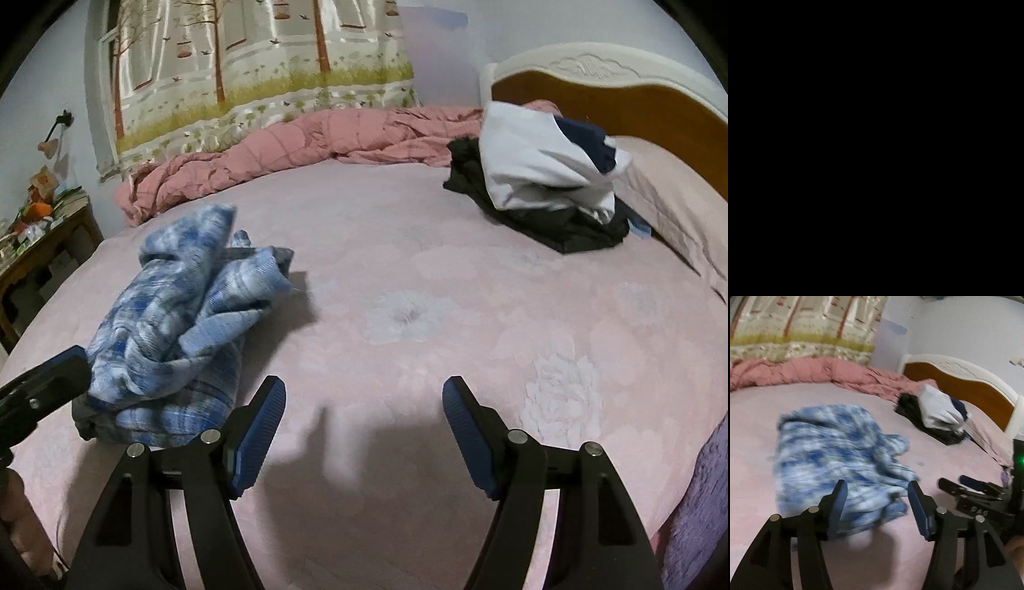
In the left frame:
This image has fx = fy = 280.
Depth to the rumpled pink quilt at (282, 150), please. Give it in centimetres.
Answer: 94.6 cm
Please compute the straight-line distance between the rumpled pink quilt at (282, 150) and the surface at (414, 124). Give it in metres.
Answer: 0.497 m
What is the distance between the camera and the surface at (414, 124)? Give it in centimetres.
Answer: 77.4 cm
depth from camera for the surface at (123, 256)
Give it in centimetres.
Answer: 58.4 cm
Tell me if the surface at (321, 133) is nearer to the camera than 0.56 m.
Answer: No
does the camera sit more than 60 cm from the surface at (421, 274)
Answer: No
